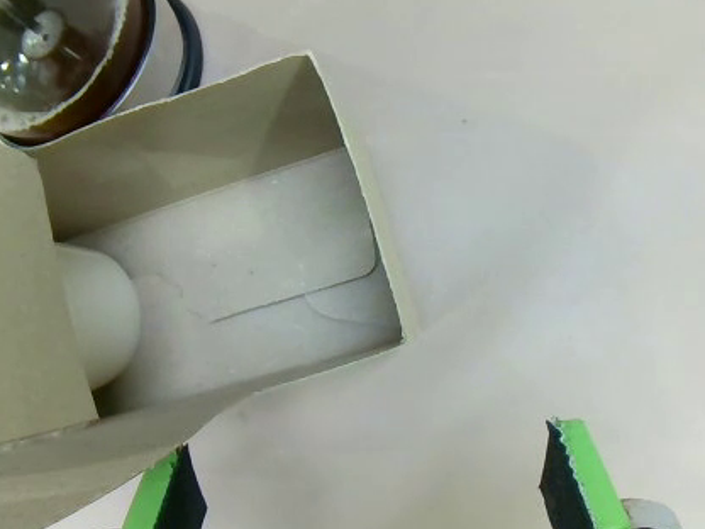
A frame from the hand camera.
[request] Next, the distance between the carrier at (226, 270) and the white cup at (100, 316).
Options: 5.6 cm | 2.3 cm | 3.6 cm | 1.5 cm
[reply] 5.6 cm
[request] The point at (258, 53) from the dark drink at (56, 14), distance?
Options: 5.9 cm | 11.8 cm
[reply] 11.8 cm
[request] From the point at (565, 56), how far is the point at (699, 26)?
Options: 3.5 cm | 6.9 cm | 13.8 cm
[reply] 6.9 cm
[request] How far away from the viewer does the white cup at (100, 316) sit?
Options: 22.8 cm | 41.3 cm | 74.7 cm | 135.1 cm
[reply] 22.8 cm
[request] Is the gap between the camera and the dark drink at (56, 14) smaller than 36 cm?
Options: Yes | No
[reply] Yes
